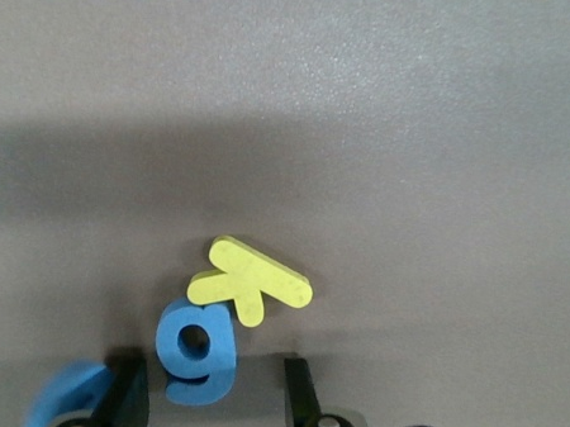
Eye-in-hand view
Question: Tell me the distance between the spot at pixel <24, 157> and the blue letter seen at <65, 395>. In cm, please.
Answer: about 7.1 cm

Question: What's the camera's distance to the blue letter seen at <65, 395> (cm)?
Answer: about 14.0 cm

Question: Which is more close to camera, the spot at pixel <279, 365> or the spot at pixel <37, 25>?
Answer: the spot at pixel <37, 25>

